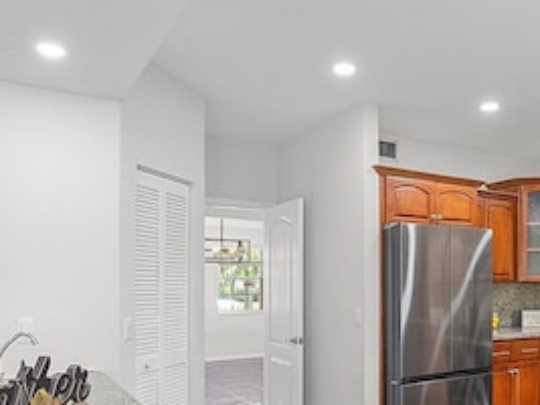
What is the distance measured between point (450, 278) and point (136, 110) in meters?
2.42

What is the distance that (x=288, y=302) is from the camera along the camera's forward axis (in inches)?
187

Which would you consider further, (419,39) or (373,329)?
(373,329)

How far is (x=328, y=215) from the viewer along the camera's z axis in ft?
14.7

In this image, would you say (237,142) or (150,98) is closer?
(150,98)

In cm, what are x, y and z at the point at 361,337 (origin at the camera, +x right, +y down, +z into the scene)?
(68, 101, 394)

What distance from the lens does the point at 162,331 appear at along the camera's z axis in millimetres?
3725

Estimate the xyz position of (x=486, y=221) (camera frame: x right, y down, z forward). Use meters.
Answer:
(1.97, 0.17, 4.72)

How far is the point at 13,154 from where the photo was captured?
3.19 meters

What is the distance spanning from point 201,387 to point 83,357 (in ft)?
3.29

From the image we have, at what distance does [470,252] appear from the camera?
13.4 ft

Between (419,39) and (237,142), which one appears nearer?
(419,39)

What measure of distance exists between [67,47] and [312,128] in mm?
2422

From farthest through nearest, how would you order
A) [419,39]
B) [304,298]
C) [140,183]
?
[304,298] > [140,183] > [419,39]

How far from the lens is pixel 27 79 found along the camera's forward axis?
318 cm

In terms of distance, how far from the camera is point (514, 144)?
203 inches

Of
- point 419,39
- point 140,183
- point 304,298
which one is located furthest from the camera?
point 304,298

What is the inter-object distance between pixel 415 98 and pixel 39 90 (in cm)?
235

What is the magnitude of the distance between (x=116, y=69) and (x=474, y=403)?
331 cm

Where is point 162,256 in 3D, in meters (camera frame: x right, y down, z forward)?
(-0.67, 0.38, 3.81)

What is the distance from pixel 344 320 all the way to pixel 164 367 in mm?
1350

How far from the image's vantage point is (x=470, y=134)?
16.1ft

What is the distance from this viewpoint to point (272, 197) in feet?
17.6
